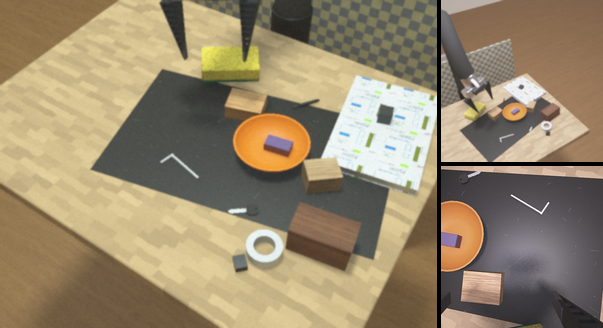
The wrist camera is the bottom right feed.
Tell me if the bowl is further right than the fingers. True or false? false
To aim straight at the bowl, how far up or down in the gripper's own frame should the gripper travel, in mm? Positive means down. -75
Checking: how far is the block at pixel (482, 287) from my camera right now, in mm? 223
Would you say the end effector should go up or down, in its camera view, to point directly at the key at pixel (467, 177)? up
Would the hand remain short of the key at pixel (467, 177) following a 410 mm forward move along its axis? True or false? false
